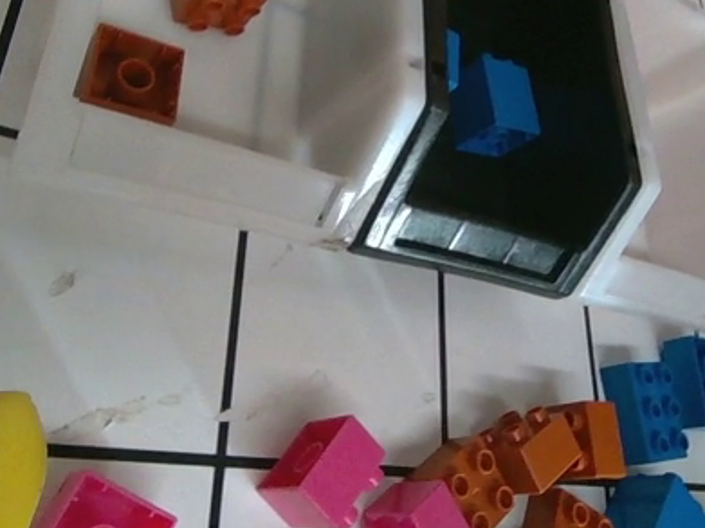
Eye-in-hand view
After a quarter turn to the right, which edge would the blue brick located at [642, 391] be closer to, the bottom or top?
Bottom.
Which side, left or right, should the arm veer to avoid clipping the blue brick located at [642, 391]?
Left.
